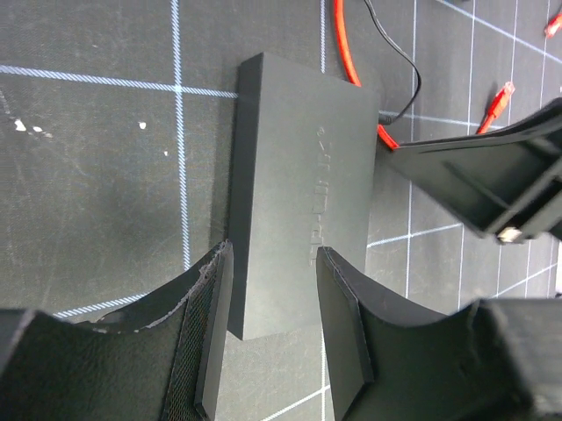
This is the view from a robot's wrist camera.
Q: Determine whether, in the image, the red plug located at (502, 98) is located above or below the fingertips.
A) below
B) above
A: B) above
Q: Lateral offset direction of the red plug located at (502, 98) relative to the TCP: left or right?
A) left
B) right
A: B) right
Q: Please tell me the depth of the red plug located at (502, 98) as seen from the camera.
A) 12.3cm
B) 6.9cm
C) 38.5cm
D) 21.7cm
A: C) 38.5cm
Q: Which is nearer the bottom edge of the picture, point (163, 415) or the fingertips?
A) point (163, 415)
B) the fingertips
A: A) point (163, 415)
